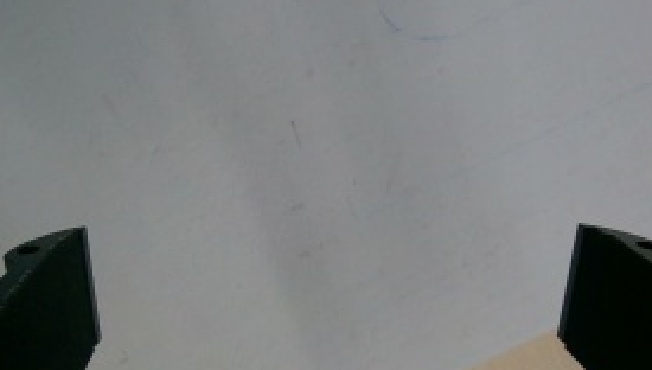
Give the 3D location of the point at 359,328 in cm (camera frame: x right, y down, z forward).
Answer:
(1.9, 8.5, 30.4)

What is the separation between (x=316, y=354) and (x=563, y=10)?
23.6 centimetres

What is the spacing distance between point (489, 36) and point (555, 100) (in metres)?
0.056

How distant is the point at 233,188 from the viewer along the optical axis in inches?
10.64

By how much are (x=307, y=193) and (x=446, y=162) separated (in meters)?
0.081

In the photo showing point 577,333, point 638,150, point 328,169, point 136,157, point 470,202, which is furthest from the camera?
point 638,150

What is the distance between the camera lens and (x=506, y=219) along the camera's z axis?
1.034 feet

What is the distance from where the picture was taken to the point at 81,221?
0.254 m

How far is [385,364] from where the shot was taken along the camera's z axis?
1.027 ft

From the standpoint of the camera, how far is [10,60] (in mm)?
233

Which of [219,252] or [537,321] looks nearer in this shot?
[219,252]

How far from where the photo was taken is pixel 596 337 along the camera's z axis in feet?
0.315

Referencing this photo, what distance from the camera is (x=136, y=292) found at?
26.7 cm

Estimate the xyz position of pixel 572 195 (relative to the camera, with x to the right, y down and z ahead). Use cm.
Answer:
(14.6, 0.7, 32.3)

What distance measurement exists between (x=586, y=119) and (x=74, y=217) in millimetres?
290

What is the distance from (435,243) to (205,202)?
0.135m

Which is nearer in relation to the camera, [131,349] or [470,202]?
[131,349]

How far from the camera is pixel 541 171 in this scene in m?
0.315

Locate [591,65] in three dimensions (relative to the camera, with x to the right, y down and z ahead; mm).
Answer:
(148, -67, 310)

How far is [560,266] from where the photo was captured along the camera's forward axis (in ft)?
1.086

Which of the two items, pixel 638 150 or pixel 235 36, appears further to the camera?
pixel 638 150

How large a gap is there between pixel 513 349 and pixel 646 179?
132 millimetres

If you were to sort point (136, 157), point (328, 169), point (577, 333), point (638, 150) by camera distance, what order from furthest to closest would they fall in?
1. point (638, 150)
2. point (328, 169)
3. point (136, 157)
4. point (577, 333)
